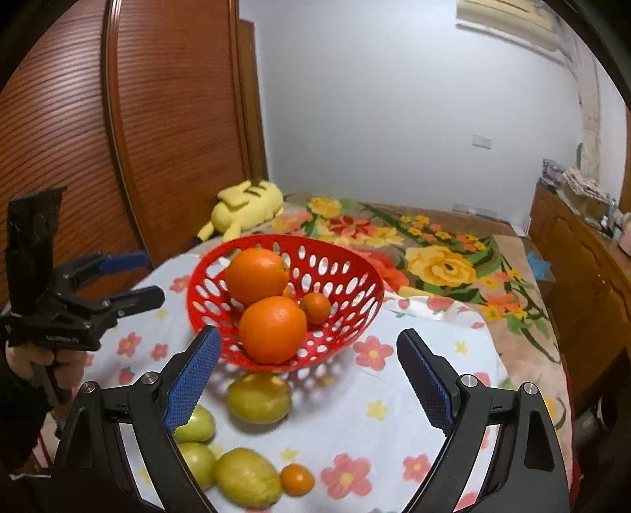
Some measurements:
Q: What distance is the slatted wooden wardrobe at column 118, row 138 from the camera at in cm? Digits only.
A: 55.5
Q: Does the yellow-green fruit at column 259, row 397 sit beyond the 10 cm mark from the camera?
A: yes
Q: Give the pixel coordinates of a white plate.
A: not found
